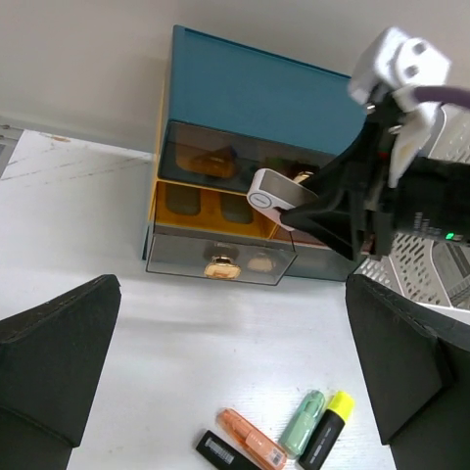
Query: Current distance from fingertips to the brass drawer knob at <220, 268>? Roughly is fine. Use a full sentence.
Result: From the end effector fingertips to the brass drawer knob at <220, 268> it is 10 inches.
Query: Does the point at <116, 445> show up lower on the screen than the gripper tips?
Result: Yes.
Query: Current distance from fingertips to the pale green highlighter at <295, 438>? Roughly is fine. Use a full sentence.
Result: From the end effector fingertips to the pale green highlighter at <295, 438> it is 14 inches.
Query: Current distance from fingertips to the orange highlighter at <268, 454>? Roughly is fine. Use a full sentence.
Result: From the end effector fingertips to the orange highlighter at <268, 454> it is 13 inches.
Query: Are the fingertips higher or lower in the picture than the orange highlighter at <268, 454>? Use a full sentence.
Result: The fingertips are higher in the picture.
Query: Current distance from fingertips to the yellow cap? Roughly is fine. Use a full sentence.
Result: From the end effector fingertips to the yellow cap it is 15 inches.
